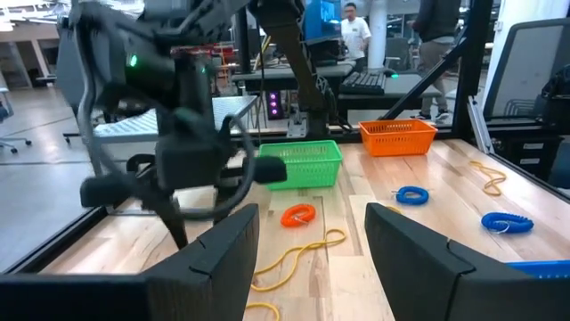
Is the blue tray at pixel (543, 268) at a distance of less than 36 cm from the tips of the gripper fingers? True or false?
true
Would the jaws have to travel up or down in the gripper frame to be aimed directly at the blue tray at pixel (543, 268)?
down
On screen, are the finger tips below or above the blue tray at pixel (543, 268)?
above
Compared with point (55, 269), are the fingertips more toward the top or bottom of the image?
top
